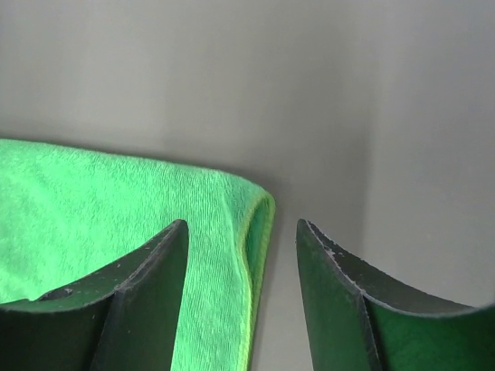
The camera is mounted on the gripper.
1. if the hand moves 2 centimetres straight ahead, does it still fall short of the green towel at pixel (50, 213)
Yep
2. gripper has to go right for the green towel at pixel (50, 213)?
Nope
